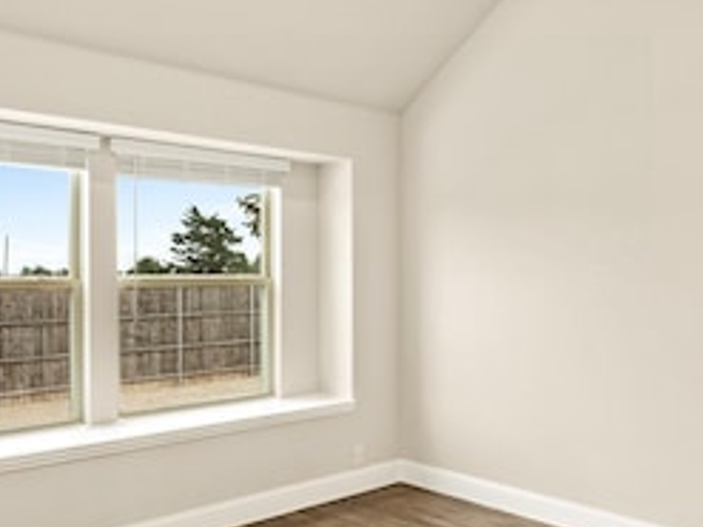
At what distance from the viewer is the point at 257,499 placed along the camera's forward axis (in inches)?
169

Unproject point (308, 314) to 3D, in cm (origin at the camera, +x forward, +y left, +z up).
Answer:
(503, 26, -34)

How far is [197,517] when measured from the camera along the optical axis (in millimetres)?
4027

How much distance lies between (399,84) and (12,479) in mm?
3084

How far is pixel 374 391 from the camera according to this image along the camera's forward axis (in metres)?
4.94

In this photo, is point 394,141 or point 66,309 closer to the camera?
point 66,309

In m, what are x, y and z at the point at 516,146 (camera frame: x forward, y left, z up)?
(4.34, -0.96, 0.66)

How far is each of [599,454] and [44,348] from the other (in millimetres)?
2908

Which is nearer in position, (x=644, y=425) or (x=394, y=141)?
(x=644, y=425)

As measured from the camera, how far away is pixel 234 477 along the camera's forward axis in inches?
166

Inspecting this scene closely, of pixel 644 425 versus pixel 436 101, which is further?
pixel 436 101

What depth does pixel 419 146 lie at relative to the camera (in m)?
4.96

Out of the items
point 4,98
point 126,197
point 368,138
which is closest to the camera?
point 4,98

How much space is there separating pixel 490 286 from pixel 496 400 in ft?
2.20

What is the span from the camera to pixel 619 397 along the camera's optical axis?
3.82 metres

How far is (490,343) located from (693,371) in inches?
48.4

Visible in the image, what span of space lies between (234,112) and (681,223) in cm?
240

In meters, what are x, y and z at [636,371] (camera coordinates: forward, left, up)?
(3.75, -1.43, -0.54)

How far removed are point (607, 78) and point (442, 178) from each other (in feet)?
4.09

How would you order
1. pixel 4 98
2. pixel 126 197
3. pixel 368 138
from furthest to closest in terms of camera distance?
1. pixel 368 138
2. pixel 126 197
3. pixel 4 98

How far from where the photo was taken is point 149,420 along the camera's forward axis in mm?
4210

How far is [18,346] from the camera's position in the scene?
3877mm

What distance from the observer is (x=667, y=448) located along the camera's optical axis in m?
3.61
